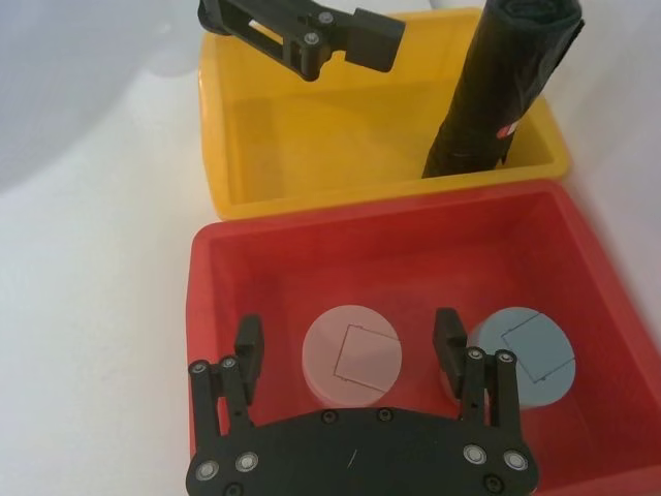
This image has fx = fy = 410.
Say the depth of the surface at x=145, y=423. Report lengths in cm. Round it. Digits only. 26
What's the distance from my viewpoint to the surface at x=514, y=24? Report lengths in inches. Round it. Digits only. 8
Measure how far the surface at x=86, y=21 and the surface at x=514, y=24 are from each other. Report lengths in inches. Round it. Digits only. 17
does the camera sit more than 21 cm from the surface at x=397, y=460 no
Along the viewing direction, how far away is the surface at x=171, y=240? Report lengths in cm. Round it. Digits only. 31
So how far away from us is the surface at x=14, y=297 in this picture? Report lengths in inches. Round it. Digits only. 12
